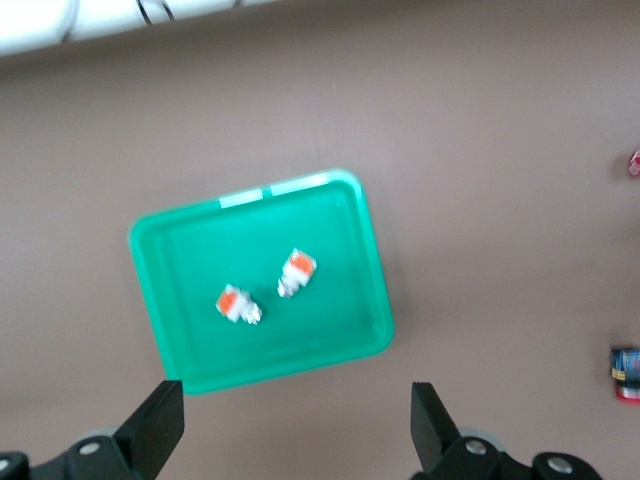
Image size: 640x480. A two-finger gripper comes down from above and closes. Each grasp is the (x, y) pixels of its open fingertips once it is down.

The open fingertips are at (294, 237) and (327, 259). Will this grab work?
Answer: No

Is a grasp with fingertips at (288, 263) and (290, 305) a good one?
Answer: No

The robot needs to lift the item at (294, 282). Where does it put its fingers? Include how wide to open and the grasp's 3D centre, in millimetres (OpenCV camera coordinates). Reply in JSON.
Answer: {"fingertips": [[278, 263], [312, 284]], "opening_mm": 57, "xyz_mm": [-40, 43, 559]}

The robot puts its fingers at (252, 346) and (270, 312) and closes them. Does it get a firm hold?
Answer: No

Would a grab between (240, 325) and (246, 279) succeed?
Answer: Yes

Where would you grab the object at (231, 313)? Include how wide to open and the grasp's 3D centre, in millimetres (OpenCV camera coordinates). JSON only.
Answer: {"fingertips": [[228, 321], [253, 286]], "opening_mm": 64, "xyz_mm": [-119, 86, 563]}

